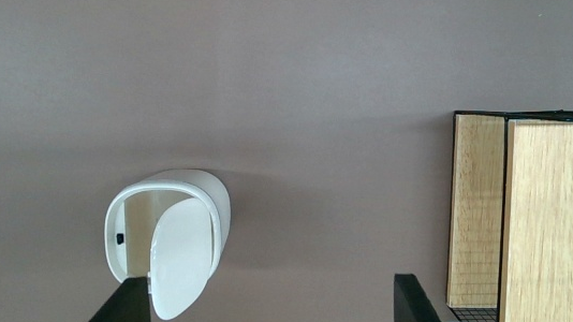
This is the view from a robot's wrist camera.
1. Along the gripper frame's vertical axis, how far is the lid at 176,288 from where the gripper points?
Go 0.136 m down.
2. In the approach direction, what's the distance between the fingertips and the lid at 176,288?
0.240 m.
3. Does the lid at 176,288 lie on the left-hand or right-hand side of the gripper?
Going by the photo, left.
